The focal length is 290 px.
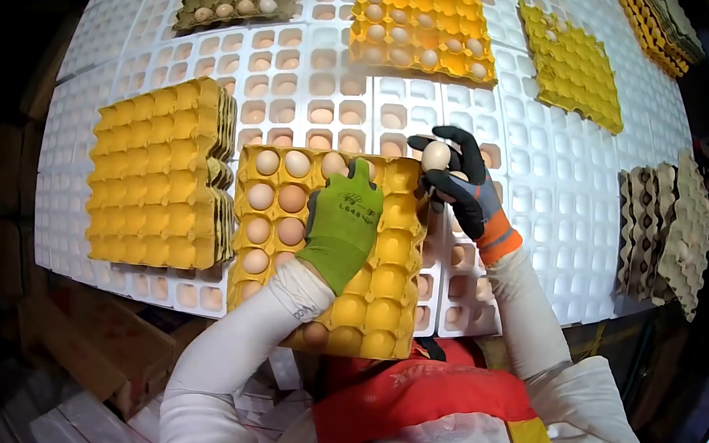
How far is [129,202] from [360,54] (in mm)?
468

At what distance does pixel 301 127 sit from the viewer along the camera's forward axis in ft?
1.600

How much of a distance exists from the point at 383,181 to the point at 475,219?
0.144 metres

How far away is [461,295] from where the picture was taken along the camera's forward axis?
524 millimetres

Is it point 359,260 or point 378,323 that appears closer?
point 359,260

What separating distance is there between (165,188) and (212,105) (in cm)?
14.7

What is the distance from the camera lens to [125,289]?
18.98 inches

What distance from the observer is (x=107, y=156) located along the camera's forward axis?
365mm

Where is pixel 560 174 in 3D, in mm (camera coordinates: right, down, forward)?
(441, -96, 501)

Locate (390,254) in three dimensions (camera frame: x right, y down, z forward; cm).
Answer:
(5.4, 5.0, 43.9)

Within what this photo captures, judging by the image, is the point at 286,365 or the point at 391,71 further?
the point at 286,365

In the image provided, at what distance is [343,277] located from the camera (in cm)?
29.8

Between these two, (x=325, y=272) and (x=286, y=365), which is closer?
(x=325, y=272)

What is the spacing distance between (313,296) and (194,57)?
1.831ft

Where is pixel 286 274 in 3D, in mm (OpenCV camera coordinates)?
(-67, 53, 283)

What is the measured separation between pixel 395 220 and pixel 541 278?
0.345 meters

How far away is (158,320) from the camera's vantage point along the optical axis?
1.063m

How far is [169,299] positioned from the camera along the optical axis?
48.2 cm

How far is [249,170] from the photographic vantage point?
1.322 ft

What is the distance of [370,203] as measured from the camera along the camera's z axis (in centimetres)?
31.8

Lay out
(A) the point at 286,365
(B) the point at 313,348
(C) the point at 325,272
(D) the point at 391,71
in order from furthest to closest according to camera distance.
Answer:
(A) the point at 286,365
(D) the point at 391,71
(B) the point at 313,348
(C) the point at 325,272

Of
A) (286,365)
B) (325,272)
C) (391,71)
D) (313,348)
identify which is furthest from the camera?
(286,365)

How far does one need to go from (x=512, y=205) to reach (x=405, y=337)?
1.021ft
